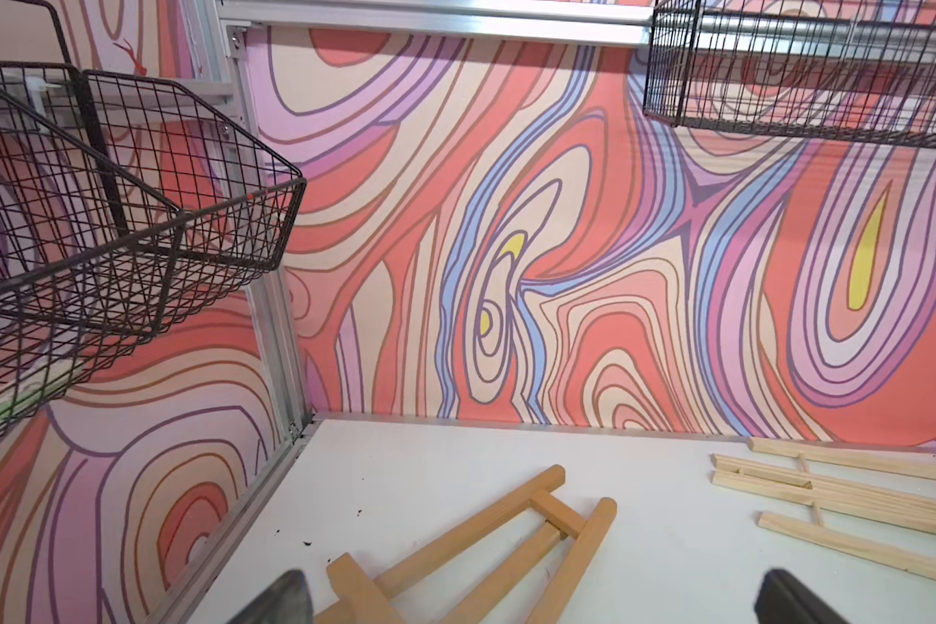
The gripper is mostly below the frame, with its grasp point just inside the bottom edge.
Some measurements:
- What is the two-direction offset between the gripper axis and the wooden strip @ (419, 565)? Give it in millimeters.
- 106mm to the left, then 280mm down
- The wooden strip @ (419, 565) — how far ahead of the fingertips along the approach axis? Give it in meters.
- 0.228m
